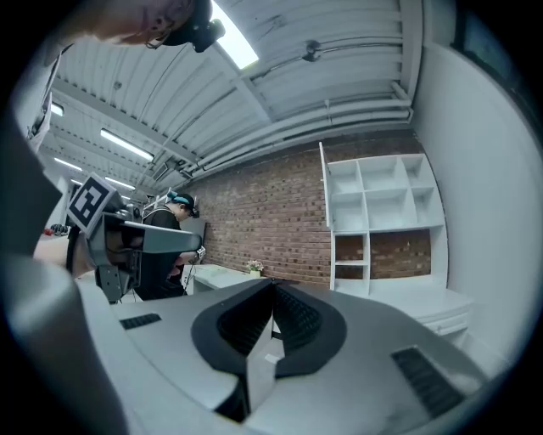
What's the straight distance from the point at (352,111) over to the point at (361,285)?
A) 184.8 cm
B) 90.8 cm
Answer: A
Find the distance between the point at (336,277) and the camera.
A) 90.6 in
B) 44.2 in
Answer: B
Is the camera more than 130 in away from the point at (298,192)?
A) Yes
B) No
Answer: B
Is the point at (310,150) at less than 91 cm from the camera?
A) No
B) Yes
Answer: A
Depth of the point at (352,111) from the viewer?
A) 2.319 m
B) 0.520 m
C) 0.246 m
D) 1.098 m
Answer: D
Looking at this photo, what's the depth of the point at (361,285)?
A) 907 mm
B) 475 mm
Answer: A
